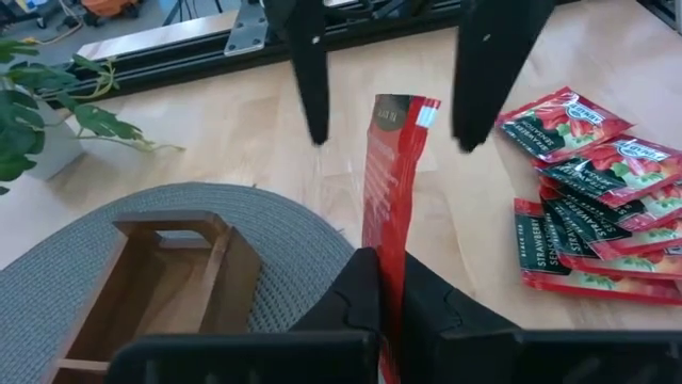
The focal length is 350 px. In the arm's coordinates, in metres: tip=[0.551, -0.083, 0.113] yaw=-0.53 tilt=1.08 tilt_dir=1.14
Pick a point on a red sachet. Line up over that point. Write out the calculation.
Red sachet: at (393, 175)
Spot straight below the gripper: (375, 255)
Offset right in the image ~ 0.008 m
Offset up in the image ~ -0.001 m
Image right, in the arm's axes = (cos(yaw), sin(yaw)) = (cos(-0.53), sin(-0.53)) = (0.863, -0.506)
Image up, in the arm's axes = (-sin(yaw), cos(yaw)) = (0.506, 0.863)
Move = offset right * image right + offset up * image up = 0.008 * (0.863, -0.506) + (-0.001) * (0.506, 0.863) = (0.006, -0.005) m
Target = tip + move = (0.551, -0.083) + (0.006, -0.005) = (0.557, -0.088) m
Distance to move = sqrt(0.006**2 + (-0.005)**2) = 0.008 m
Already lined up (within 0.02 m)? 0.008 < 0.02, so yes
